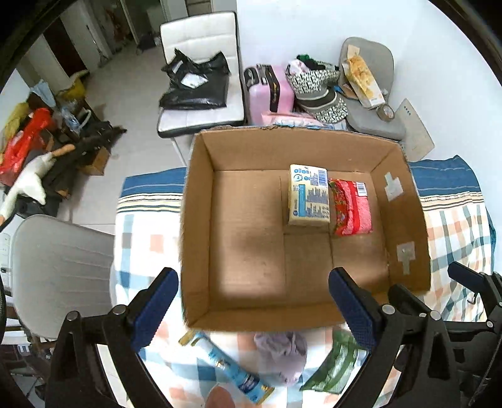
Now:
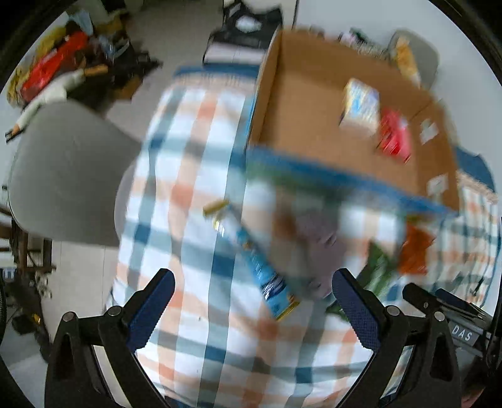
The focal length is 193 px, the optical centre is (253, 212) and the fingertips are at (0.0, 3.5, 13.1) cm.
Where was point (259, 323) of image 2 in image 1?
[246, 405]
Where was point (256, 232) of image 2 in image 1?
[225, 348]
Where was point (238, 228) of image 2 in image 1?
[209, 350]
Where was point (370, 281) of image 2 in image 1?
[335, 365]
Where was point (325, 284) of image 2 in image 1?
[293, 376]
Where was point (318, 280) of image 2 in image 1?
[285, 374]
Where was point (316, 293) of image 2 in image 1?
[286, 383]
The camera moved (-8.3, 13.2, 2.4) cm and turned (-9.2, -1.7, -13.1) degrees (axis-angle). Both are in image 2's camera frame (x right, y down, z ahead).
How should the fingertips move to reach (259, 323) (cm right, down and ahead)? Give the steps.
Same point in image 1: (246, 405)
Lens distortion: too large to triangulate
Depth by eye ≈ 22.8 cm
Right of the camera ≈ 0.8 cm
Down from the camera ≈ 14.8 cm
From the fingertips = (right, down, depth) - fingertips = (0.8, 14.8, 22.8) - (0.0, 3.5, 13.1) = (0.8, 11.3, 9.7) cm
Between the fingers? no
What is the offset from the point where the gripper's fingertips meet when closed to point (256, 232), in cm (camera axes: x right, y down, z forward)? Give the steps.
Same point in image 1: (225, 348)
Lens distortion: too large to triangulate
Depth by eye ≈ 25.3 cm
Right of the camera = (x - centre x) · depth / focal length = (256 - 253) · 25.3 / 193 = 0.4 cm
Down from the camera = (y - centre y) · depth / focal length = (232 - 212) · 25.3 / 193 = 2.6 cm
From the fingertips = (right, down, depth) - fingertips = (0.4, 2.6, 25.3) - (0.0, 3.5, 13.1) = (0.4, -0.9, 12.2) cm
Between the fingers? no
